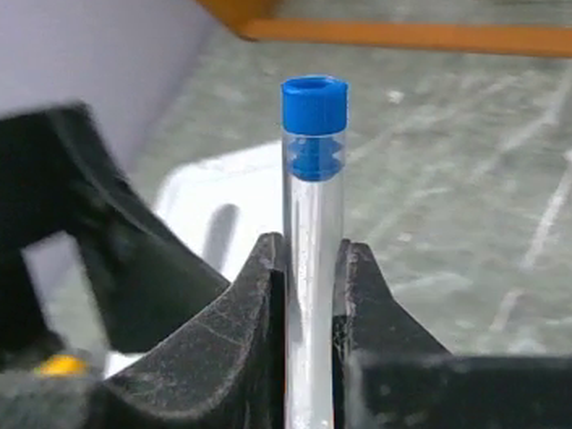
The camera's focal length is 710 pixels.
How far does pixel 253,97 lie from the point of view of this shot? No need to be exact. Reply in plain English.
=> Approximately 0.72 meters.
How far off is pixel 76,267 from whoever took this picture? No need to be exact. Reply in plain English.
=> Maybe 0.80 meters.
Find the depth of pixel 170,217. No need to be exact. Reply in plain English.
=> 0.70 meters from the camera.
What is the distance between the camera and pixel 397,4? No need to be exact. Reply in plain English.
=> The camera is 0.63 meters from pixel 397,4.
